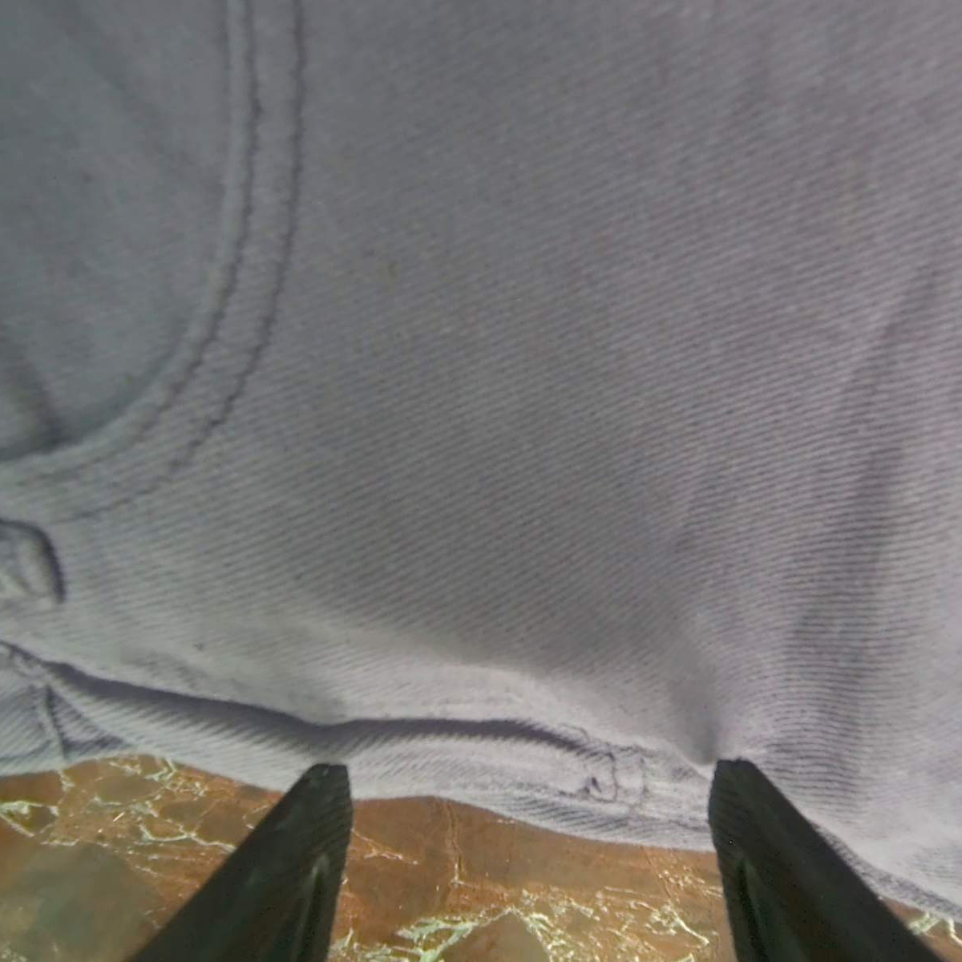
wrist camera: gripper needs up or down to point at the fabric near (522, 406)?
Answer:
I'd say up.
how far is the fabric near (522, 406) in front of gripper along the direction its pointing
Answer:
Roughly 0.031 meters ahead of the tips.
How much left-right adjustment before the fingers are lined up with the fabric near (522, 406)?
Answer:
Maybe 0.001 meters left.
